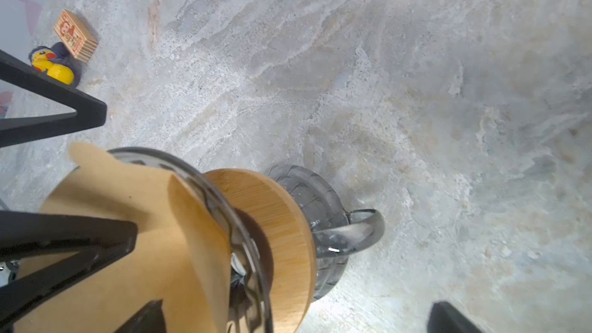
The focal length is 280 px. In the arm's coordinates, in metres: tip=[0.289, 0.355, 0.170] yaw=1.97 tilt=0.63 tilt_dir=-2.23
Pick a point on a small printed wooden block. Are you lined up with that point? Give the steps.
Small printed wooden block: pixel (72, 29)
Where the gripper would land if lowered straight down: (356, 231)
Offset right in the picture ≈ -0.338 m
Offset up in the picture ≈ 0.214 m
Picture right, in the arm's axes = (cos(yaw), sin(yaw)) = (cos(1.97), sin(1.97)) = (-0.389, 0.921)
Picture up, in the arm's axes = (-sin(yaw), cos(yaw)) = (-0.921, -0.389)
Move = offset right * picture right + offset up * picture up = -0.338 * (-0.389, 0.921) + 0.214 * (-0.921, -0.389) = (-0.066, -0.395) m
Goal = tip + move = (0.289, 0.355) + (-0.066, -0.395) = (0.223, -0.040) m
Distance to move = sqrt((-0.066)^2 + (-0.395)^2) = 0.400 m
Lined up (within 0.02 m)? 0.400 >= 0.02, so no
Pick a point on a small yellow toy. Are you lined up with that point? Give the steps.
Small yellow toy: pixel (52, 61)
Where the gripper would land if lowered straight down: (356, 231)
Offset right in the picture ≈ -0.354 m
Offset up in the picture ≈ 0.175 m
Picture right, in the arm's axes = (cos(yaw), sin(yaw)) = (cos(1.97), sin(1.97)) = (-0.389, 0.921)
Picture up, in the arm's axes = (-sin(yaw), cos(yaw)) = (-0.921, -0.389)
Move = offset right * picture right + offset up * picture up = -0.354 * (-0.389, 0.921) + 0.175 * (-0.921, -0.389) = (-0.023, -0.394) m
Goal = tip + move = (0.289, 0.355) + (-0.023, -0.394) = (0.266, -0.039) m
Distance to move = sqrt((-0.023)^2 + (-0.394)^2) = 0.395 m
Lined up (within 0.02 m)? 0.395 >= 0.02, so no
